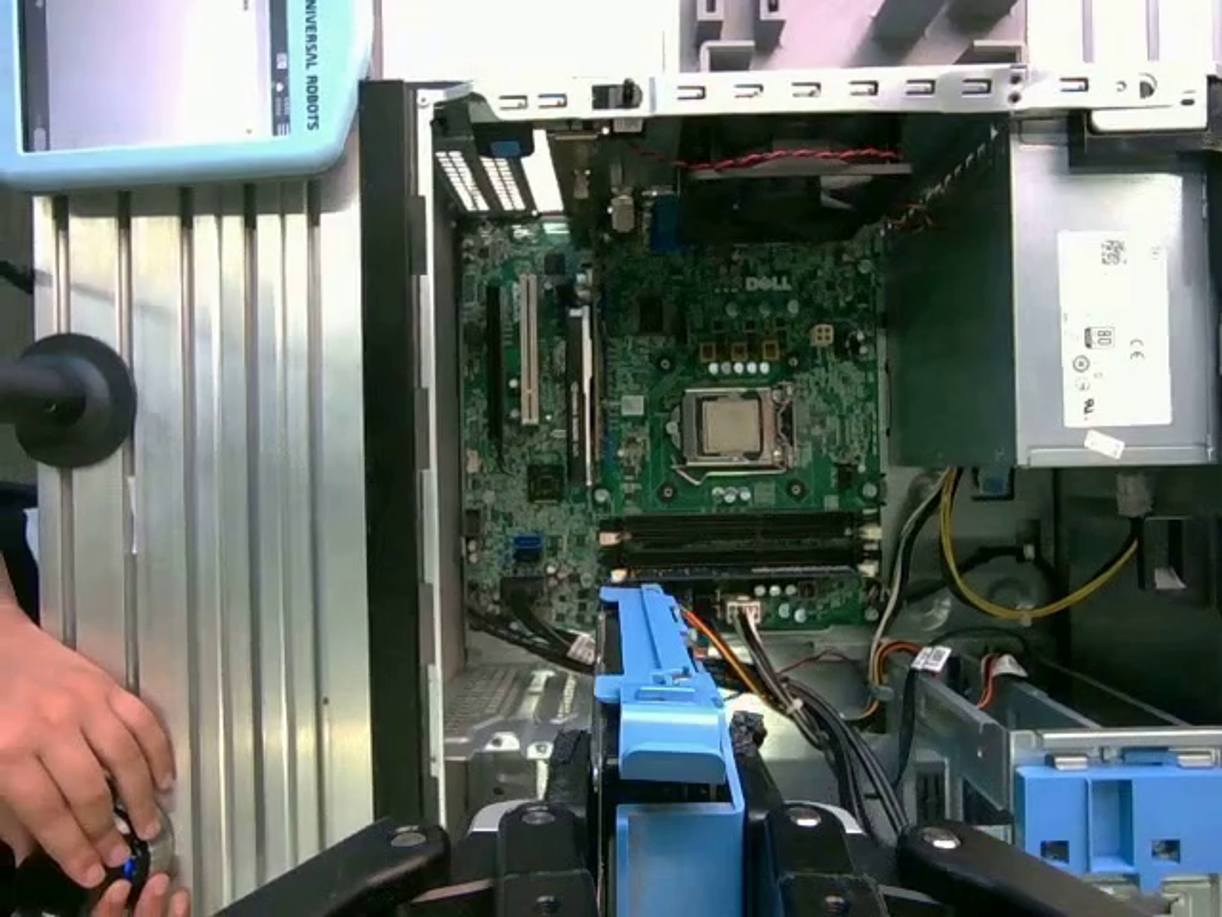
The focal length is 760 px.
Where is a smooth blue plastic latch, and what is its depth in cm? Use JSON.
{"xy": [673, 717], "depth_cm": 13.8}
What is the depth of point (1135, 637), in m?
0.369
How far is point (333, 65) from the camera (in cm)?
42.0
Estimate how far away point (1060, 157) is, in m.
0.300
